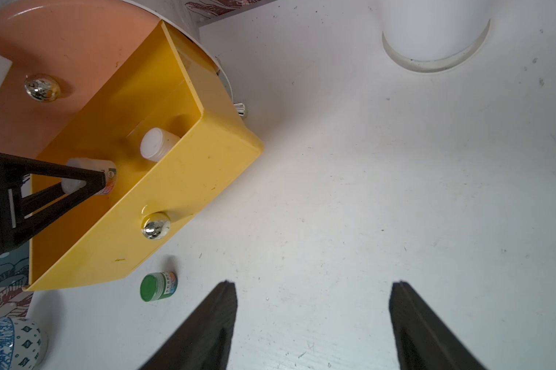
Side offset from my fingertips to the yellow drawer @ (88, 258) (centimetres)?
19.7 cm to the left
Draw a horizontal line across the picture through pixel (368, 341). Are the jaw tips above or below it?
above
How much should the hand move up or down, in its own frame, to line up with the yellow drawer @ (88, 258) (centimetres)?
8.6 cm down
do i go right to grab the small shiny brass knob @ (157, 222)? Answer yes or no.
no
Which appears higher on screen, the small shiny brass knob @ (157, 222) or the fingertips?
the small shiny brass knob @ (157, 222)
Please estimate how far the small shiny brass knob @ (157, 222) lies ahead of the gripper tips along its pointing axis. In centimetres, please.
roughly 10.5 cm
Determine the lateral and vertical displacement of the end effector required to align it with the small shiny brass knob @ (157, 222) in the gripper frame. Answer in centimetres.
13.7 cm to the left, then 6.0 cm down
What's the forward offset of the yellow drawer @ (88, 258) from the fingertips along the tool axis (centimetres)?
roughly 9.0 cm
